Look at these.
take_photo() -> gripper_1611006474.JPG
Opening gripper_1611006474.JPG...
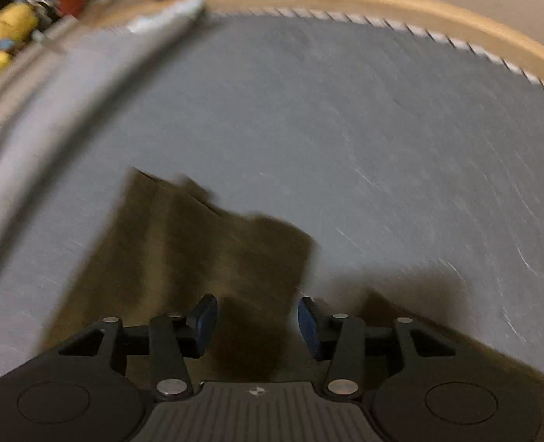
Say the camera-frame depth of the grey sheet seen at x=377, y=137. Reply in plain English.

The depth is 225 mm.

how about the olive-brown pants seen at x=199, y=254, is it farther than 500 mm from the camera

No

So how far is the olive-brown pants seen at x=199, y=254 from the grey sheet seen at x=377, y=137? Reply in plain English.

Approximately 171 mm.

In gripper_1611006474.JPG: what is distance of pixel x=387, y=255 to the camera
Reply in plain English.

I'd say 175 mm.

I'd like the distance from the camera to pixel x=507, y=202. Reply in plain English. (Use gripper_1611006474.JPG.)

I'd estimate 171 mm.

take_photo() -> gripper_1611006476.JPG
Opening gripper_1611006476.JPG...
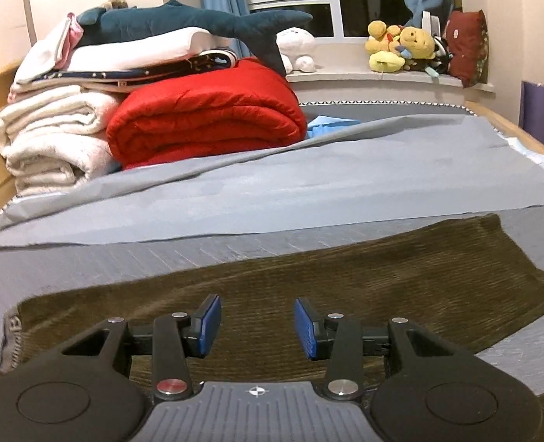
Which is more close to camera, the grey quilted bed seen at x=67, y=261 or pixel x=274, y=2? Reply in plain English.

The grey quilted bed seen at x=67, y=261 is closer to the camera.

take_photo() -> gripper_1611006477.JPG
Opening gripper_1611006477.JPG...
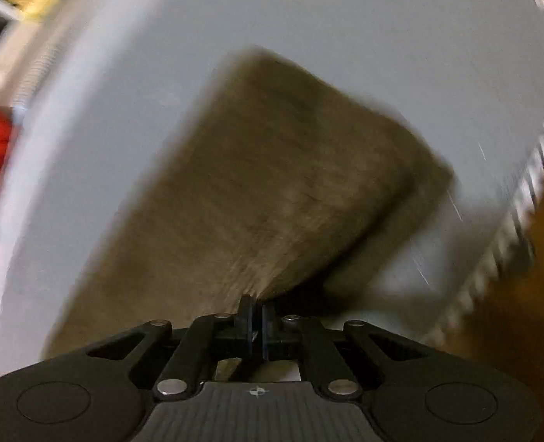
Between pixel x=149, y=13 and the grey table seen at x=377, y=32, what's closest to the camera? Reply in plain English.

The grey table seen at x=377, y=32.

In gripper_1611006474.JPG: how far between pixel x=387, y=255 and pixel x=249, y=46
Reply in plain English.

336 mm

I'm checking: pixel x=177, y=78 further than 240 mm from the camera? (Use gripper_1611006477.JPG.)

Yes

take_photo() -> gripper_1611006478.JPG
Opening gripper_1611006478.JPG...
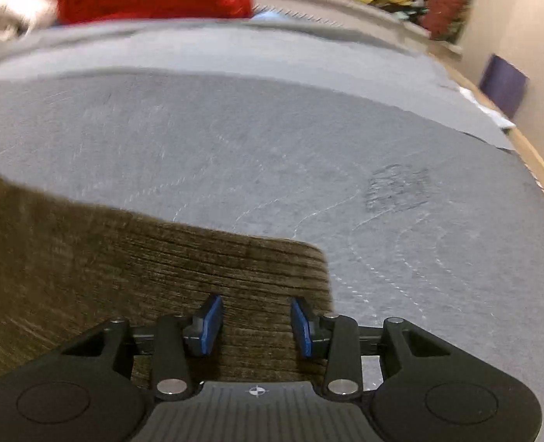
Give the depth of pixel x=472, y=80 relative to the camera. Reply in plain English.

Somewhere near 987 mm.

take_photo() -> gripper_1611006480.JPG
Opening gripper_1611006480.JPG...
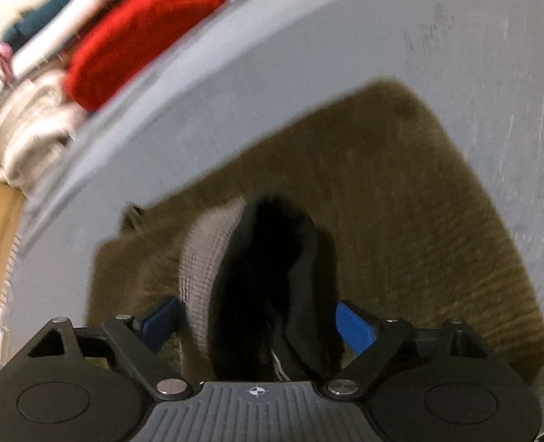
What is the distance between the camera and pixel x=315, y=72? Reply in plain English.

Pixel x=315, y=72 sits about 341 mm away.

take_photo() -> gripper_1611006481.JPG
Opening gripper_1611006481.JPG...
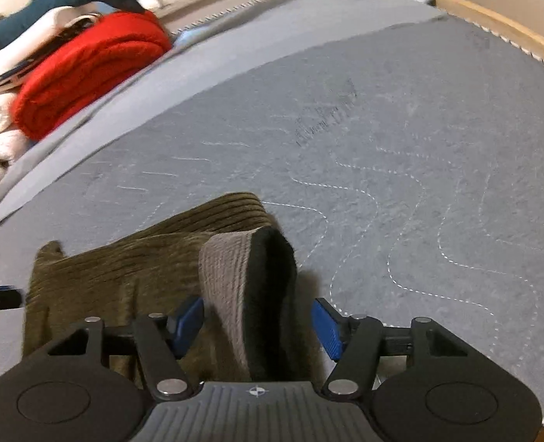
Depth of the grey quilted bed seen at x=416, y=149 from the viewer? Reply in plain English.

Maybe 276 mm.

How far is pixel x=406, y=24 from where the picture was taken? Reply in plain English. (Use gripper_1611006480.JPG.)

304 mm or so.

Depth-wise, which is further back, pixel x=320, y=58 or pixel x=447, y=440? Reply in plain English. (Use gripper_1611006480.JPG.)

It's pixel x=320, y=58.

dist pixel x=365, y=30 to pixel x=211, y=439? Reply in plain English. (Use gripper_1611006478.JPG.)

That's roughly 1380 mm.

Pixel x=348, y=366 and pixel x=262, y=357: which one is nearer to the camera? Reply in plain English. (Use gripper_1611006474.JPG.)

Pixel x=348, y=366, I think.

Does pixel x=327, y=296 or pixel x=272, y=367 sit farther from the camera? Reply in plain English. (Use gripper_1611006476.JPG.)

Probably pixel x=327, y=296.

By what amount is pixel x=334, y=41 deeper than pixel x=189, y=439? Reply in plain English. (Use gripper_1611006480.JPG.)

By about 319 mm.

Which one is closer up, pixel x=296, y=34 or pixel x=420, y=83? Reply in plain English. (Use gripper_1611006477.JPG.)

Pixel x=420, y=83 is the nearer one.

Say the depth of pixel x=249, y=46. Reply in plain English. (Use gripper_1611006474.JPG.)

It's 351 mm away.

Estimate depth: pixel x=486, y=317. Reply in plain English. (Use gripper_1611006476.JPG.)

I'd say 293 mm.

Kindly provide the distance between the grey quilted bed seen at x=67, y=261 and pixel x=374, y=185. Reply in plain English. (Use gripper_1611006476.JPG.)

My estimate is 693 mm.

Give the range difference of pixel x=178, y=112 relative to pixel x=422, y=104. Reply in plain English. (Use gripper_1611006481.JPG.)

175 mm more distance.

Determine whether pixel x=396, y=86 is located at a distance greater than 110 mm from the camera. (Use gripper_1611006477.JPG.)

Yes

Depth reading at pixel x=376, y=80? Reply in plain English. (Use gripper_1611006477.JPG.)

It's about 209 mm away.

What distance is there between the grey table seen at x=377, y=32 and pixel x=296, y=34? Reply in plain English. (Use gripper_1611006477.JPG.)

Close to 84 mm.

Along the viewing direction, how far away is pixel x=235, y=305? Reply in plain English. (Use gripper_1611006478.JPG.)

I'd estimate 139 mm.

